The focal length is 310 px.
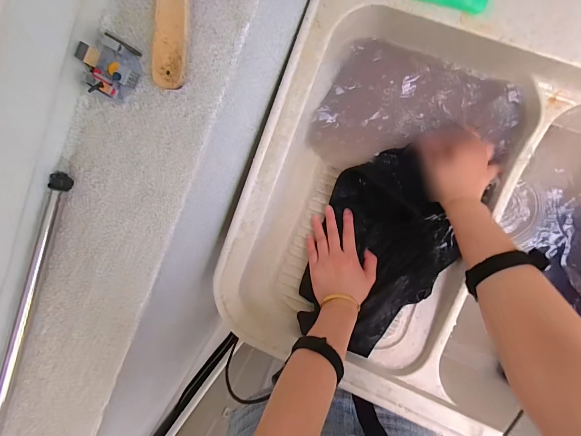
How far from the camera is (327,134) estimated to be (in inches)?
20.27

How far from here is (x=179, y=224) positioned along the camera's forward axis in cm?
35.0

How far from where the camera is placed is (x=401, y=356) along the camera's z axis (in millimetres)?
489

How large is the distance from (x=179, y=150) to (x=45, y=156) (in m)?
0.135

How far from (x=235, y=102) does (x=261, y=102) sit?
0.299ft

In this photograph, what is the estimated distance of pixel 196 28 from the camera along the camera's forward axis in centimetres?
31.2

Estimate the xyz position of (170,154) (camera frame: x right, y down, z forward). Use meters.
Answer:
(-0.130, -0.068, 0.333)

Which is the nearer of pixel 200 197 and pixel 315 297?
pixel 200 197

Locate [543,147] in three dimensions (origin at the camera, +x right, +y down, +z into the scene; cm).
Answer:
(56.0, -15.6, 68.6)

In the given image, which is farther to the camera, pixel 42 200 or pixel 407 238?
pixel 407 238

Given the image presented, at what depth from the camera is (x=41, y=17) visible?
0.267m

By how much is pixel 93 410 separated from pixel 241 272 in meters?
0.244

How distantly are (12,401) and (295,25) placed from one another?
605 millimetres

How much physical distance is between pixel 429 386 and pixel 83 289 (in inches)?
19.52

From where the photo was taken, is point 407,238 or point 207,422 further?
point 207,422

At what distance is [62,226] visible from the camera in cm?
35.6

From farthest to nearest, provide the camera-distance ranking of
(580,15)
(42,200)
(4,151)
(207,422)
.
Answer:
(207,422), (580,15), (42,200), (4,151)

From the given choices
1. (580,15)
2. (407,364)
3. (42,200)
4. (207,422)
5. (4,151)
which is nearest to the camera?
(4,151)

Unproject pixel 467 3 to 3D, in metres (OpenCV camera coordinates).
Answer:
(0.217, -0.263, 0.379)

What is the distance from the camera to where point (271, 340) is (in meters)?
0.487

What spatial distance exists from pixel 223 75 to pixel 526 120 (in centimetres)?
43.8

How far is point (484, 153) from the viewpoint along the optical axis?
467 millimetres

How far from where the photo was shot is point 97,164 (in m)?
0.344
